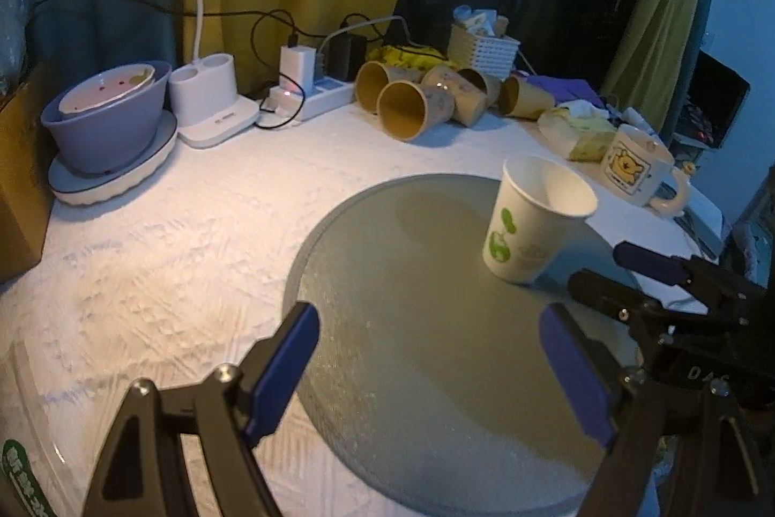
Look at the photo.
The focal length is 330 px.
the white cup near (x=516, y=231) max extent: 3.8 inches.
